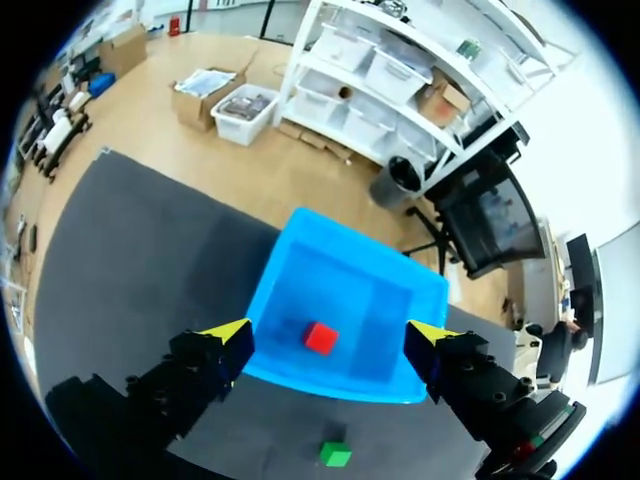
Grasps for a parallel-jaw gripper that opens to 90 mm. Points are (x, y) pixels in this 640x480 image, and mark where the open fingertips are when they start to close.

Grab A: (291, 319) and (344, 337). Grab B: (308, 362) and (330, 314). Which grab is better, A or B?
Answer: A

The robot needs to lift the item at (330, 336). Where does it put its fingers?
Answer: [[306, 352], [320, 319]]

